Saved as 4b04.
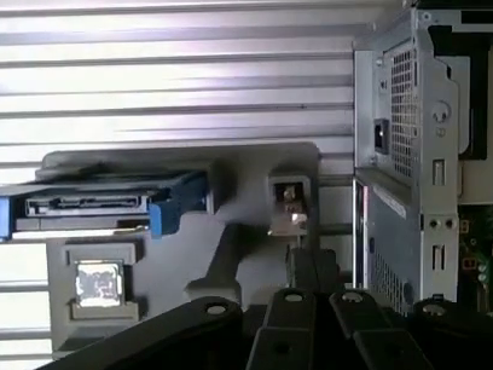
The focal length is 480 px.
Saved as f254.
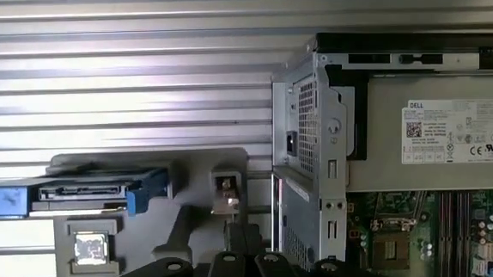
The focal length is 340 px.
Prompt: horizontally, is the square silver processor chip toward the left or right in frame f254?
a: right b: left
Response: b

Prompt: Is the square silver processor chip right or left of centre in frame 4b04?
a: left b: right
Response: a

